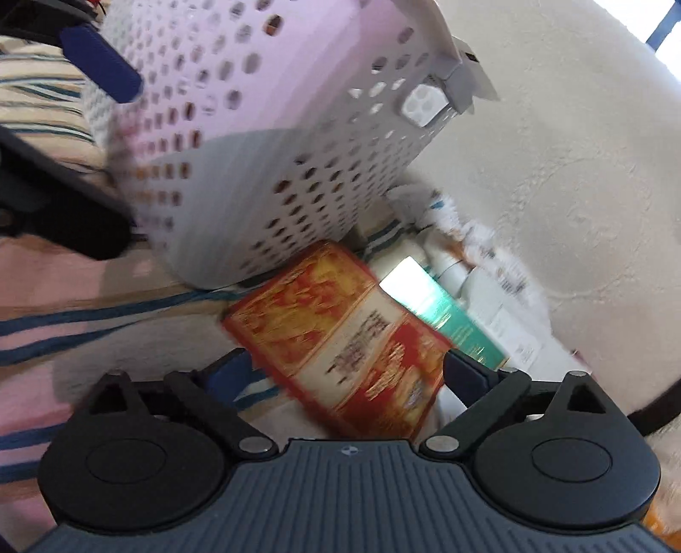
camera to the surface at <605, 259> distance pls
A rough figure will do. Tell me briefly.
22 cm, roughly.

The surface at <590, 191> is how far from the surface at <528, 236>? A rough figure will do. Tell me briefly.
I get 8 cm.

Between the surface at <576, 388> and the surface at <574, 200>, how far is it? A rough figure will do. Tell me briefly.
Around 24 cm.

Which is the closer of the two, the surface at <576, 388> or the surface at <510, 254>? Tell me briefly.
The surface at <576, 388> sits closer.

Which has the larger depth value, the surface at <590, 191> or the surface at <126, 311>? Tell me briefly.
It would be the surface at <590, 191>.

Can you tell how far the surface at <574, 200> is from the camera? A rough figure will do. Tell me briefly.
23 cm or so.

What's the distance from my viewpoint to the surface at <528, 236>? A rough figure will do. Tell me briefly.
The surface at <528, 236> sits about 25 cm away.

